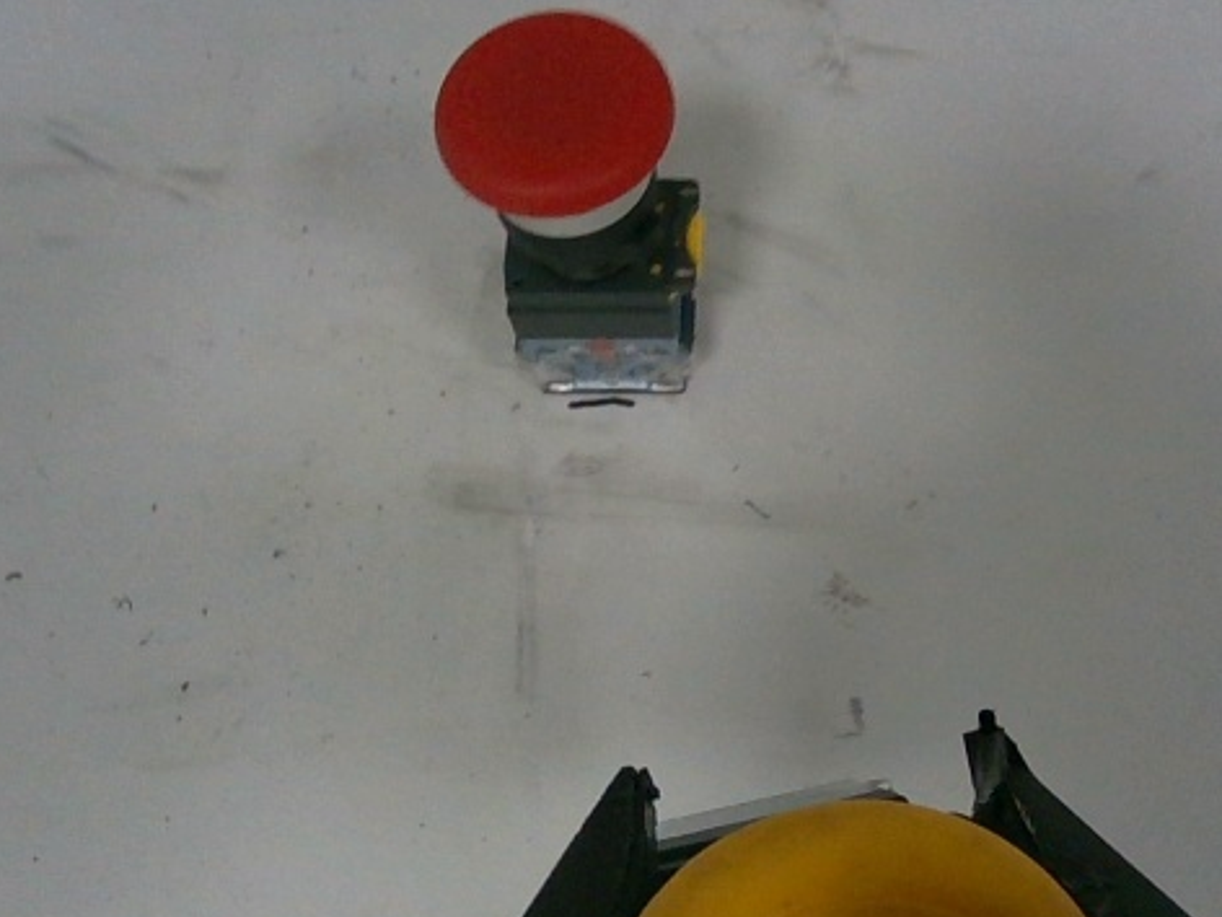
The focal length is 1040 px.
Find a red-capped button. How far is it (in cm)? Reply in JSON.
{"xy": [552, 107], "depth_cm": 16.2}
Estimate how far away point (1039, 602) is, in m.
0.207
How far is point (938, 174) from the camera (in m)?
0.239
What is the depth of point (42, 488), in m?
0.230
